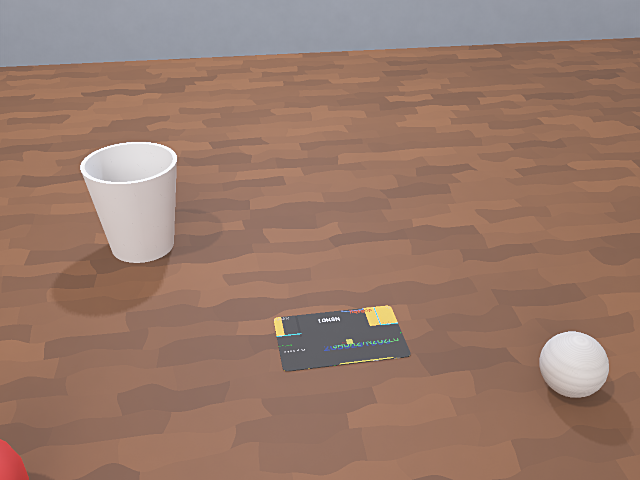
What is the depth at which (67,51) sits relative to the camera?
10.979 ft

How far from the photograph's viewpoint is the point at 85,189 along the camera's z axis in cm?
62.2

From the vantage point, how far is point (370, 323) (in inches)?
18.20

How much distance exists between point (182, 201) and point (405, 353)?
273 mm

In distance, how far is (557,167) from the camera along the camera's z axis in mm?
670

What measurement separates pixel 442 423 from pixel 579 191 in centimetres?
33.5

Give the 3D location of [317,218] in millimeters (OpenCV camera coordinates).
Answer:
(-2, -19, 582)

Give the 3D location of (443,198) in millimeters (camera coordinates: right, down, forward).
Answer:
(116, -39, 614)

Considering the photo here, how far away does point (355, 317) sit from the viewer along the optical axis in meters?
0.468

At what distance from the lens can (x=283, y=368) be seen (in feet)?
1.392

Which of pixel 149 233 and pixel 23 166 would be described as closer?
pixel 149 233

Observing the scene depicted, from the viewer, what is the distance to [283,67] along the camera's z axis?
92.2 centimetres

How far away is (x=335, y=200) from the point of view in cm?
60.9

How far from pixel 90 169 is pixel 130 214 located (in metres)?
0.053

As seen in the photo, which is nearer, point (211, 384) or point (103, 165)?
point (211, 384)

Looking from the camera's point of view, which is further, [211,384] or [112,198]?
[112,198]

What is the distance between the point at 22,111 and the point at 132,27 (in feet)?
8.951
